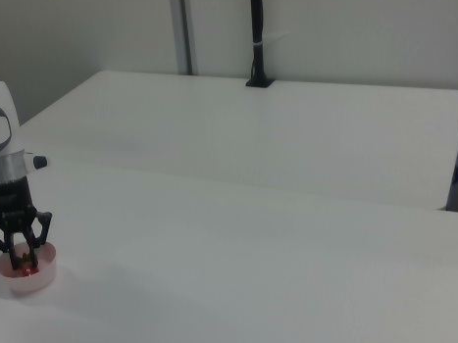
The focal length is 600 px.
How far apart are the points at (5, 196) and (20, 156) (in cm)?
7.8
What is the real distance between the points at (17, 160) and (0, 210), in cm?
9.8
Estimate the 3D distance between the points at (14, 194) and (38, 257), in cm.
14.2
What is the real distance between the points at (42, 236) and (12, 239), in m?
0.066
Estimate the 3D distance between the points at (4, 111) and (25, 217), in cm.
20.3
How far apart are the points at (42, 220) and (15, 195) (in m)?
0.074
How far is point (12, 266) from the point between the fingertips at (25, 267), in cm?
2.6
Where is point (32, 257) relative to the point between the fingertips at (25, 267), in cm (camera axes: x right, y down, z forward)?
1.7, -2.1, -1.6
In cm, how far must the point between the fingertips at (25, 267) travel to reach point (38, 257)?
3.4
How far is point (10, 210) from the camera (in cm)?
108.6
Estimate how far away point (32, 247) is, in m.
1.135
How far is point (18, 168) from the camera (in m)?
1.073
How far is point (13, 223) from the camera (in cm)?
112.0
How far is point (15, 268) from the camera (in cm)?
114.6
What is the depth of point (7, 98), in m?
1.050
